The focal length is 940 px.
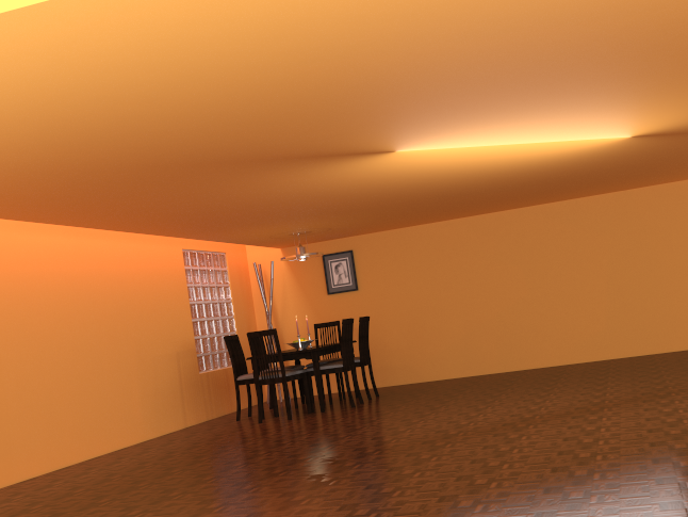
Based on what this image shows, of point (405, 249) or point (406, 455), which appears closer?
point (406, 455)

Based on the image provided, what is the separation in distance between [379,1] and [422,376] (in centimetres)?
774

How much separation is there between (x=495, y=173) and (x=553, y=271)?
314 cm

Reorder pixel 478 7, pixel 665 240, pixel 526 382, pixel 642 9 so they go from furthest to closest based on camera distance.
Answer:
pixel 665 240 > pixel 526 382 > pixel 642 9 > pixel 478 7

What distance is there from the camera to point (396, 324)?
10.4m

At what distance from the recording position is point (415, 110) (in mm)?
4546

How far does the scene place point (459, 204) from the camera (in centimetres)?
888

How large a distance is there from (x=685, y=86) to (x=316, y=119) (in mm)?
1955

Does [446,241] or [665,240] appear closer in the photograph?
[665,240]

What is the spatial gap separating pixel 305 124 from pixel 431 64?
925 millimetres

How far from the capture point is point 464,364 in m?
10.2

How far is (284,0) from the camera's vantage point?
2.81m

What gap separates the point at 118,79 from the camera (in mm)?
3355

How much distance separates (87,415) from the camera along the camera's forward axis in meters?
7.30

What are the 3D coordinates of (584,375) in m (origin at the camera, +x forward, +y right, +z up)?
(8.34, 2.13, -1.04)

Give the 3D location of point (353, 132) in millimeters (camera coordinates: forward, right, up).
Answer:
(4864, 46, 641)

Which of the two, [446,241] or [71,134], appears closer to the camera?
[71,134]

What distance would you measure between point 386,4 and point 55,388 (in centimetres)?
491

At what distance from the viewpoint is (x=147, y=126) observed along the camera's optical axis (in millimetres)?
4102

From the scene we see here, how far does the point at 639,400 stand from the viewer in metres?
6.04

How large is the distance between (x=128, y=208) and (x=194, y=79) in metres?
2.96

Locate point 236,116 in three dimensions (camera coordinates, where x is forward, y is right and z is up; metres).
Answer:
(4.16, -0.47, 0.62)

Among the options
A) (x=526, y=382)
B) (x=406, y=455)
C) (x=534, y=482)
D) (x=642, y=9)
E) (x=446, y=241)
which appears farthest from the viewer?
(x=446, y=241)
